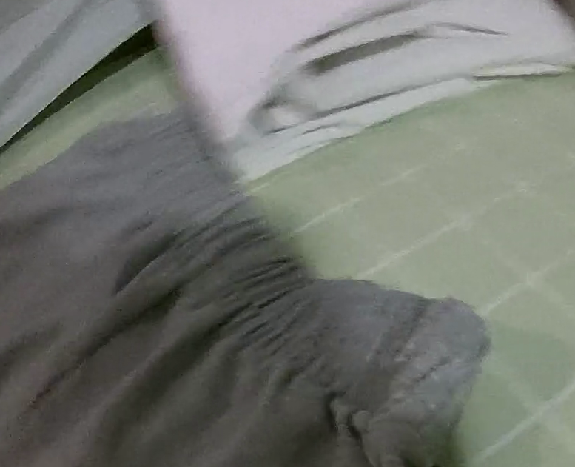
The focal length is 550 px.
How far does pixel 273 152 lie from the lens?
293mm

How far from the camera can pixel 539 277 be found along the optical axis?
210 mm

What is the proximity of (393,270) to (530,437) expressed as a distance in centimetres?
9.6

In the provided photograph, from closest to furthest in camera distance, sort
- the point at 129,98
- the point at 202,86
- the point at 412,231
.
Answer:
the point at 412,231, the point at 202,86, the point at 129,98

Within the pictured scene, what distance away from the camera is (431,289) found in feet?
0.728

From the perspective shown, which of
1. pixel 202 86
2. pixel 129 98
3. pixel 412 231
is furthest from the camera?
pixel 129 98

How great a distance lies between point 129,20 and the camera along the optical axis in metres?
0.479

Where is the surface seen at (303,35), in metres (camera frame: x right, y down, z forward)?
(0.004, -0.102, 0.273)

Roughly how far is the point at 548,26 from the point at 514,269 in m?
0.192

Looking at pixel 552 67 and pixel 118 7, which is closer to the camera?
pixel 552 67

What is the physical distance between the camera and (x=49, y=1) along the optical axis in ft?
1.448

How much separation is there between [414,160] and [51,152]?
12.60 inches

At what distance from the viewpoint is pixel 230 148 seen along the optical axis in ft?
0.911

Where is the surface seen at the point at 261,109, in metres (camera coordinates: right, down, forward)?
(-0.014, -0.061, 0.269)

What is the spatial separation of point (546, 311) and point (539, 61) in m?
0.189

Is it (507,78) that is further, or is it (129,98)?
(129,98)

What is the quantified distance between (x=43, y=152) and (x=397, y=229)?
0.344 m

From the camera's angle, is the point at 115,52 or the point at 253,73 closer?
the point at 253,73

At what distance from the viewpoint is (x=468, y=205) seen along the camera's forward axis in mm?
252

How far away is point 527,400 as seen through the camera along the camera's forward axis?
173mm

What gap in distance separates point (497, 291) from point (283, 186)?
0.135 meters

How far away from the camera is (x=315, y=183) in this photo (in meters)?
0.295

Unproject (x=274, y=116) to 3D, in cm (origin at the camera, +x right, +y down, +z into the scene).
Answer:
(-0.8, -5.9, 27.7)
